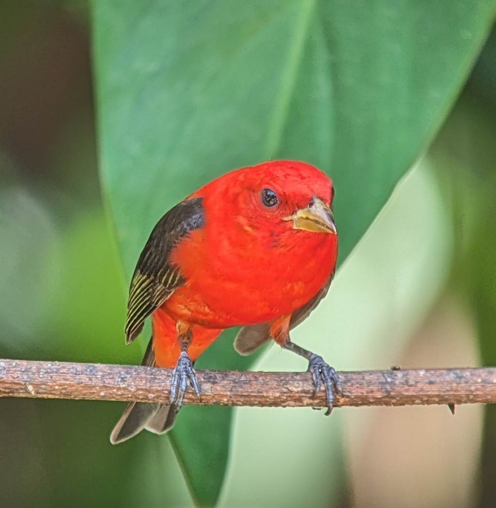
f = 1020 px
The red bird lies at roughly 16 in from the camera.
